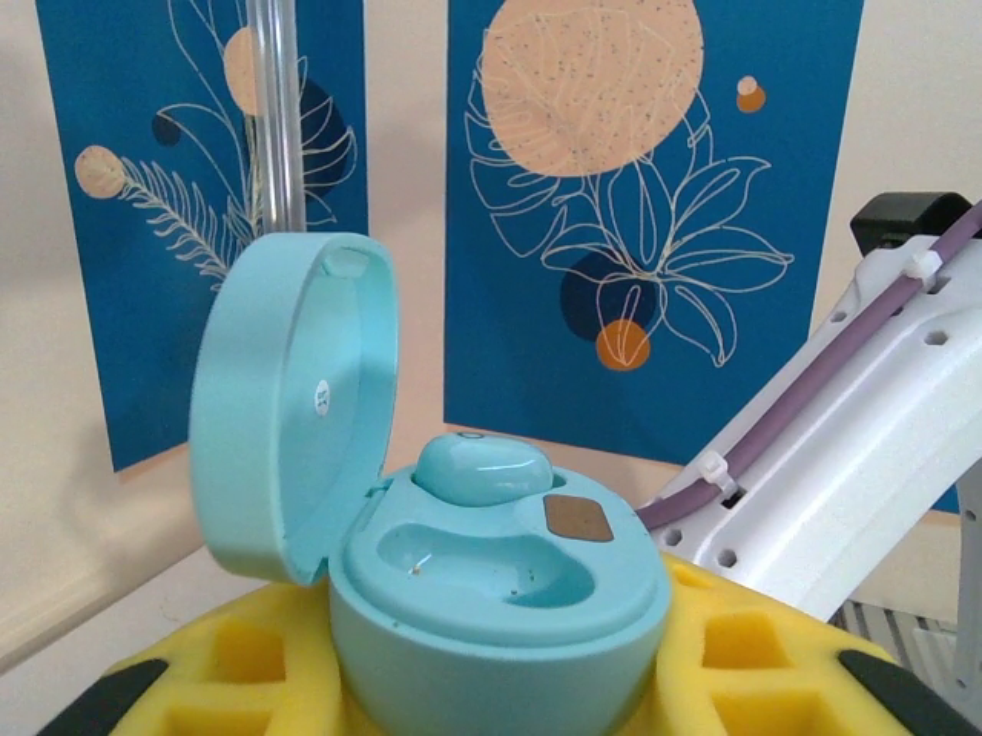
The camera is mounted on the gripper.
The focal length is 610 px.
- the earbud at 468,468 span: 20 millimeters
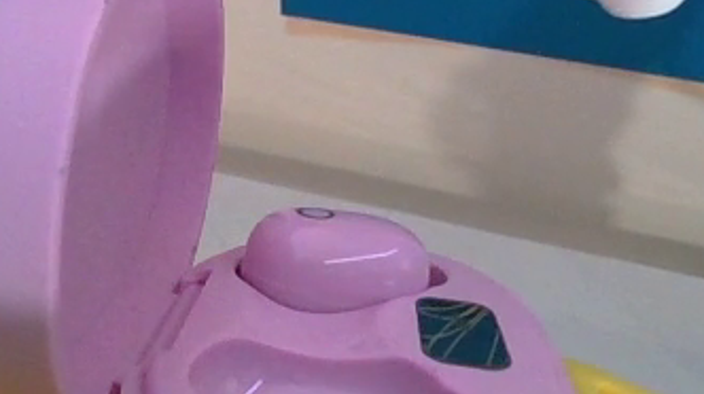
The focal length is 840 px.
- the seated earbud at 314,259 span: 20 millimeters
